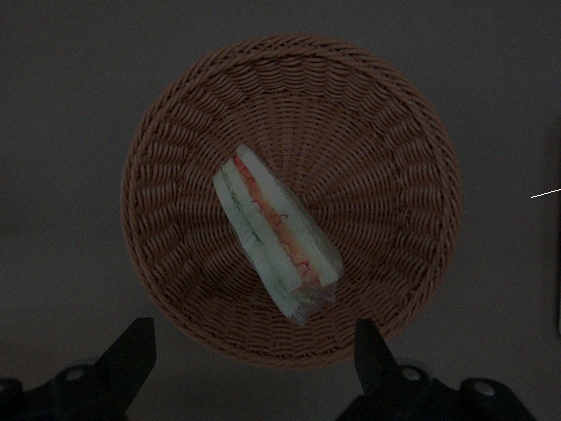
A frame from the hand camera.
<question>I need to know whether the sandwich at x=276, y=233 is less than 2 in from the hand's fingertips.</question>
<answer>no</answer>
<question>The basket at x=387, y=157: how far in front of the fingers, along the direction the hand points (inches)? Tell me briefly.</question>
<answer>7 in more.</answer>
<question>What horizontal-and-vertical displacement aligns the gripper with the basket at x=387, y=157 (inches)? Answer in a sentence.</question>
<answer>You'd go 4 in to the right and 3 in up.</answer>
